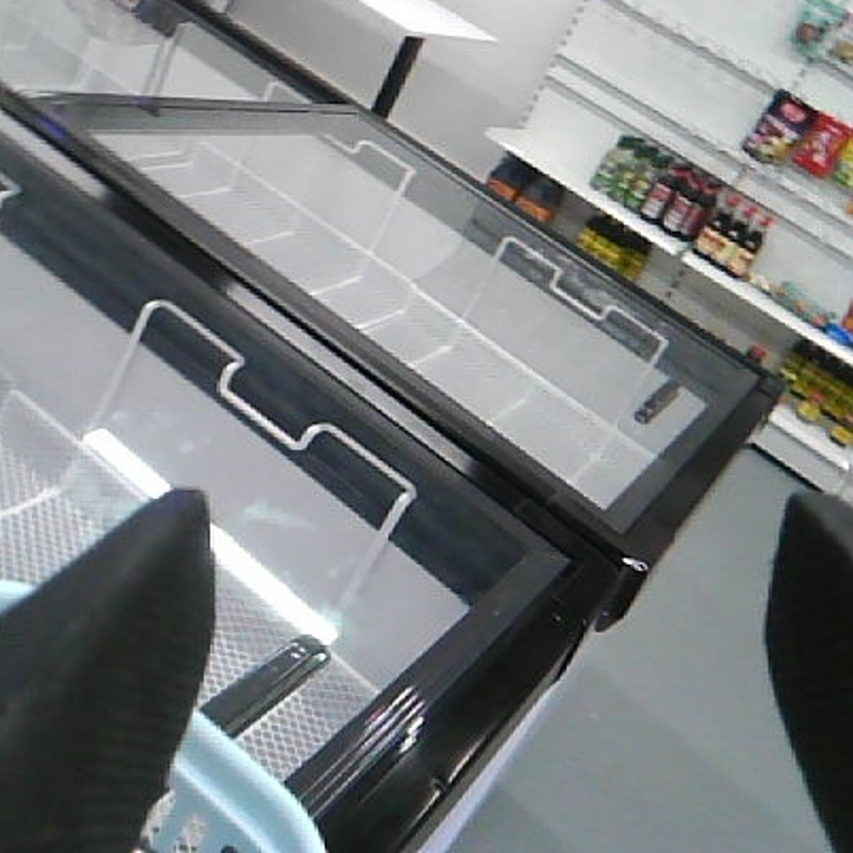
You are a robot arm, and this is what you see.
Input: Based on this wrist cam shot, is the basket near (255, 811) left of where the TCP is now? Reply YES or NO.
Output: YES
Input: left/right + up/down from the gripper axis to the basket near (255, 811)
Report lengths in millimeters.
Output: The gripper should go 90 mm to the left and 245 mm down.
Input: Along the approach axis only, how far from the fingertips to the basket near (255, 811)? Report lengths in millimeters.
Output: That'd be 191 mm.
